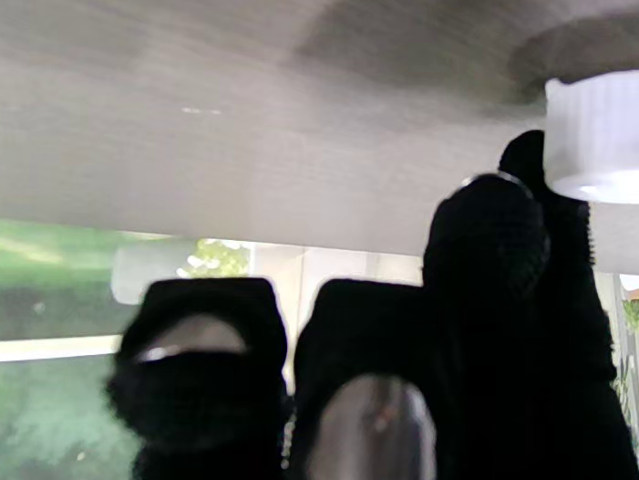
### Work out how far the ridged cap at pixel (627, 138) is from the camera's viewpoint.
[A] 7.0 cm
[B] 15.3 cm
A

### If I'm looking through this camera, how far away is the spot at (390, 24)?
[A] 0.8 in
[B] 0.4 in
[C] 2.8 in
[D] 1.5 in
C

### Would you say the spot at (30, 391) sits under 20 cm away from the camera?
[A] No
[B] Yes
A

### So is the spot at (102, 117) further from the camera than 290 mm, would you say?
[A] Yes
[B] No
B

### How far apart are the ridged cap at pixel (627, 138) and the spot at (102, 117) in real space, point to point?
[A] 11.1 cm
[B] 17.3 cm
A

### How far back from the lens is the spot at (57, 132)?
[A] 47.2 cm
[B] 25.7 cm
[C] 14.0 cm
C

